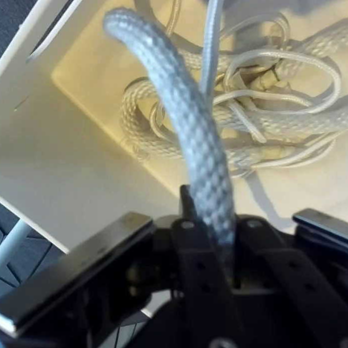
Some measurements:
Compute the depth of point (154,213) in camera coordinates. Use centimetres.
Approximately 44.2 centimetres.

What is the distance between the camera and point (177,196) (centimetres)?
Approximately 47.8 centimetres.

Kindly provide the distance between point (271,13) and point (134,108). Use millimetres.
Approximately 162 millimetres.

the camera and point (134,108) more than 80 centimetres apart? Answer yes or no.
No.

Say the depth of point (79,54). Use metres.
Approximately 0.381 metres.

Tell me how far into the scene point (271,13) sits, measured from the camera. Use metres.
Approximately 0.315 metres.

